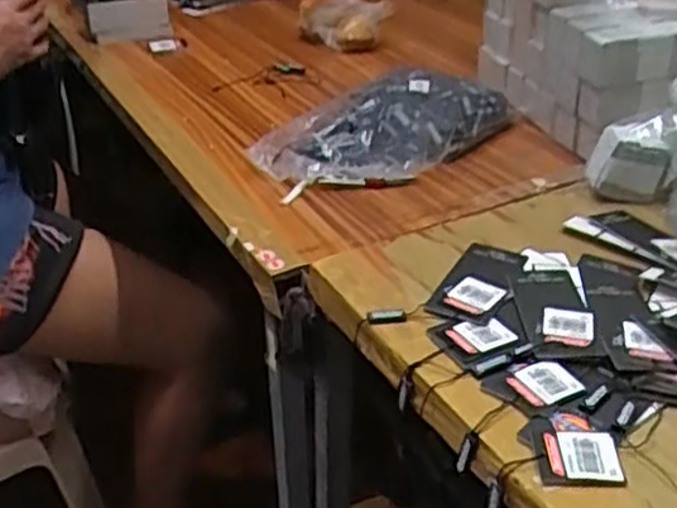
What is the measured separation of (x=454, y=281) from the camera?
0.634 meters

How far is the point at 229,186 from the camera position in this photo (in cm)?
83.7

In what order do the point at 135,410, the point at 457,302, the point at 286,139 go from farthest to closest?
the point at 135,410 > the point at 286,139 > the point at 457,302

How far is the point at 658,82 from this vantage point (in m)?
0.800

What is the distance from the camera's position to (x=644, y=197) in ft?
2.433

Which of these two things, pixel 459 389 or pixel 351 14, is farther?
pixel 351 14

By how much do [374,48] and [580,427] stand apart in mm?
775

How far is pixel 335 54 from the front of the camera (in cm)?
114.6

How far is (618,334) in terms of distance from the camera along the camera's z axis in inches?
22.52

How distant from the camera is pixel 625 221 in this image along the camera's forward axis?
2.339 feet

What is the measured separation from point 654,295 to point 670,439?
0.148 metres

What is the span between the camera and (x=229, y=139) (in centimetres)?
89.3

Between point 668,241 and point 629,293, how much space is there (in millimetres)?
84

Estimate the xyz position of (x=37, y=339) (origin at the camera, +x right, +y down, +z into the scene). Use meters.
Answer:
(-0.385, 0.109, 1.070)

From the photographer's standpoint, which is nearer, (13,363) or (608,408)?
(608,408)

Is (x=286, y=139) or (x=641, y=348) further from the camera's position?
(x=286, y=139)

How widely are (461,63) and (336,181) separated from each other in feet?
1.731

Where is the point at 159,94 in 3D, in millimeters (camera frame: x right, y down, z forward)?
(-225, -201, 1049)

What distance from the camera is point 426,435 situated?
1222 millimetres

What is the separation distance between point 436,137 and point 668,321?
342 millimetres

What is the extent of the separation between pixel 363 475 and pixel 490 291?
30.18 inches

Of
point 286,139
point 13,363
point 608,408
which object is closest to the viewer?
point 608,408

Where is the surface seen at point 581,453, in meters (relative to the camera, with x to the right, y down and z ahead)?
(0.144, 0.118, 0.483)
